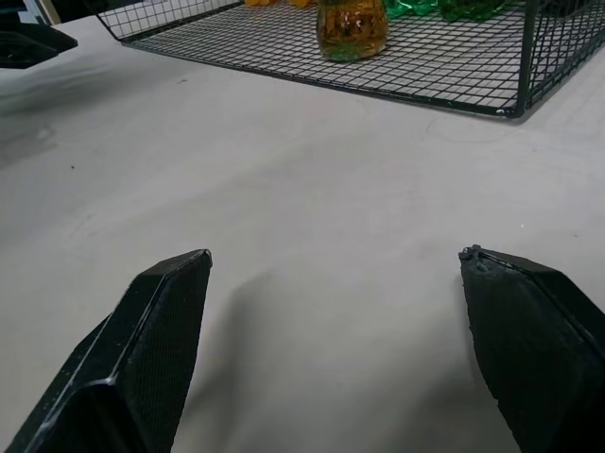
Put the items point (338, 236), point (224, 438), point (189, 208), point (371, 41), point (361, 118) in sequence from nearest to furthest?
point (224, 438), point (338, 236), point (189, 208), point (361, 118), point (371, 41)

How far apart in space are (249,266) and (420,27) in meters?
0.28

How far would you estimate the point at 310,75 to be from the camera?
0.864ft

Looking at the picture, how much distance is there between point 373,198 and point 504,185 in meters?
0.05

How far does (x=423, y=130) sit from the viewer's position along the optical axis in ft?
0.58

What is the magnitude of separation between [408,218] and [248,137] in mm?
106

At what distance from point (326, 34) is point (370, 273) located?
21.2 centimetres

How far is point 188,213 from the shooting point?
0.517ft

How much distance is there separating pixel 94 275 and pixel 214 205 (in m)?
0.05

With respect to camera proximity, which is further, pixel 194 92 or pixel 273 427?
pixel 194 92

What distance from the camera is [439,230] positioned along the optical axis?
12.7cm

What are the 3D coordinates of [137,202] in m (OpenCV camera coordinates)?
(-0.075, -0.010, 0.172)

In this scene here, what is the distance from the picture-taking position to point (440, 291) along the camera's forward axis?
0.361 feet

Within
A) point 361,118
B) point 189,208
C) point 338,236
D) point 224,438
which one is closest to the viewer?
point 224,438

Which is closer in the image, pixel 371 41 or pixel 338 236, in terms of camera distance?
pixel 338 236

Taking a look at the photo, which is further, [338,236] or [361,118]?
[361,118]

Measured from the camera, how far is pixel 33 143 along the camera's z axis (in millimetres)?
254

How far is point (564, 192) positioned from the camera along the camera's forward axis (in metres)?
0.13

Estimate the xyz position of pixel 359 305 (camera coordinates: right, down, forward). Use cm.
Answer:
(1.8, 2.4, 11.1)

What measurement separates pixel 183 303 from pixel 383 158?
0.372 ft

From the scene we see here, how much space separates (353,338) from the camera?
104 millimetres

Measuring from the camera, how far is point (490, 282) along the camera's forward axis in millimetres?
83

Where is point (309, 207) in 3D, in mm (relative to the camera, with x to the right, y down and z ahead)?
(4, -7, 147)
